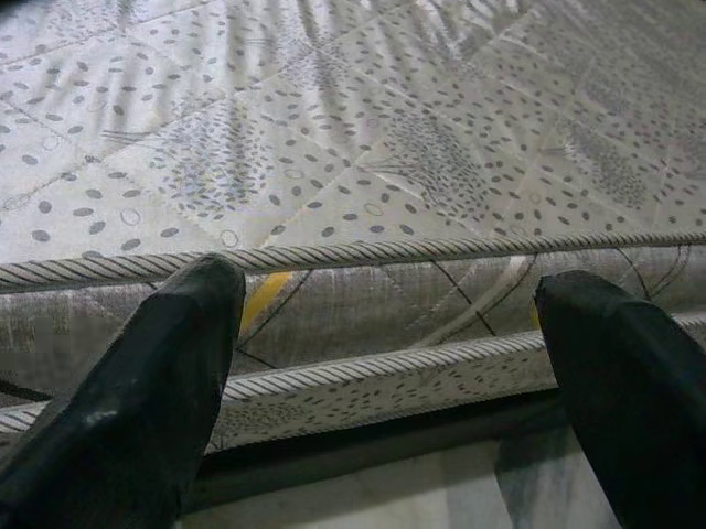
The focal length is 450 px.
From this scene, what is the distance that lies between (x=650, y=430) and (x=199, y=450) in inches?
2.82

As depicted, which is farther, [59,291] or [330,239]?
[330,239]

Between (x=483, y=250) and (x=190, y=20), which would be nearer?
(x=483, y=250)

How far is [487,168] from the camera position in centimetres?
32.6

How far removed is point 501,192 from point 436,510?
470 millimetres

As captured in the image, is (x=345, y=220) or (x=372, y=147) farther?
(x=372, y=147)

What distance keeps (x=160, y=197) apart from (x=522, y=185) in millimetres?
241

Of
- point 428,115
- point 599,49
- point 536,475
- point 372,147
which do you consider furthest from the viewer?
point 536,475

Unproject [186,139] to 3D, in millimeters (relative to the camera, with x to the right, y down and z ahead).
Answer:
(-99, -72, 269)

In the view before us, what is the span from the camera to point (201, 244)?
0.739 ft

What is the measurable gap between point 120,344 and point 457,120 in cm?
33.8

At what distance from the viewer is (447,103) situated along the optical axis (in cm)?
36.9

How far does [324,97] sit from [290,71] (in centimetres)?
3.8

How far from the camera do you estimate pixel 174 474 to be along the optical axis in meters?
0.068

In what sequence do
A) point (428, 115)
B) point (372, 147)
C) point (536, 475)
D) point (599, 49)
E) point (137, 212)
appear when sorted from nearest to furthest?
point (137, 212) → point (372, 147) → point (428, 115) → point (599, 49) → point (536, 475)

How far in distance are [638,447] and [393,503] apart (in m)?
0.588

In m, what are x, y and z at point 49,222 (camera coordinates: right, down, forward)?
(-0.142, -0.018, 0.211)

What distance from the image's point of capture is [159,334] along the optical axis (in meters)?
0.064

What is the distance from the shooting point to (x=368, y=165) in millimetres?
294

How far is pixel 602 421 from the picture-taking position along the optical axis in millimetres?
77

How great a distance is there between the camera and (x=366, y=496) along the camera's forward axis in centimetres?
57.7

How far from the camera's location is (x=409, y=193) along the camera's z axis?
0.287m

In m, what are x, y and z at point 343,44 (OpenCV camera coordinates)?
(-0.007, -0.186, 0.387)
